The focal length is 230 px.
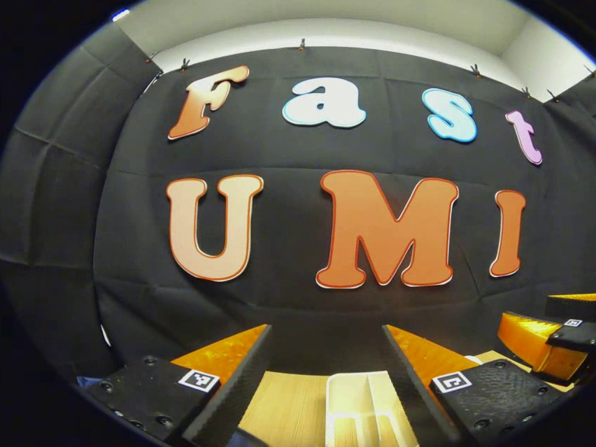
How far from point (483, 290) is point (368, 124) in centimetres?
71.6

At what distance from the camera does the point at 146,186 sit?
2.094 feet

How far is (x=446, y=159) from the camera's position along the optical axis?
53.7 cm

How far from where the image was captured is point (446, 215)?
0.525 metres

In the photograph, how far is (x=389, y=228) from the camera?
1.766ft

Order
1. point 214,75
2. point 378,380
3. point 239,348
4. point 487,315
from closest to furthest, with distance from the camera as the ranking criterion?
point 239,348
point 378,380
point 487,315
point 214,75

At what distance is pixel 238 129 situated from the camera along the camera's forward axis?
62.6 cm

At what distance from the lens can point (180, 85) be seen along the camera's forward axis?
0.675m

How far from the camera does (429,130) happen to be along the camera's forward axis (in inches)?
21.66

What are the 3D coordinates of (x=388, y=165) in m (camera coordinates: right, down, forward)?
(0.242, -0.180, 0.553)

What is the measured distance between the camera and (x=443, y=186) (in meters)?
0.529

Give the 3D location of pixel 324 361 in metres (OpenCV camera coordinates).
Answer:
(0.069, 0.495, 0.581)

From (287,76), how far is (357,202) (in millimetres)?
570

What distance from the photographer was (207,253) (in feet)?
1.993

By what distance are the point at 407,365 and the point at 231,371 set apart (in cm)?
8.2

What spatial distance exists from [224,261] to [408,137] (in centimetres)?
66.3

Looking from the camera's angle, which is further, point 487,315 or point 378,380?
point 487,315

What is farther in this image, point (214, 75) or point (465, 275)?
point (214, 75)

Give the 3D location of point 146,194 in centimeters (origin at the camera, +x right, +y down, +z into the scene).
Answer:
(-52.4, -11.2, 63.6)

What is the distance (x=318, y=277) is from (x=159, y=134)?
0.785 metres

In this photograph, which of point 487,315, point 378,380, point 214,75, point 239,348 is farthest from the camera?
point 214,75

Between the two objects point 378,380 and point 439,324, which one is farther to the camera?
point 439,324

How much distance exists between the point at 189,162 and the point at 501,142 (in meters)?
1.111
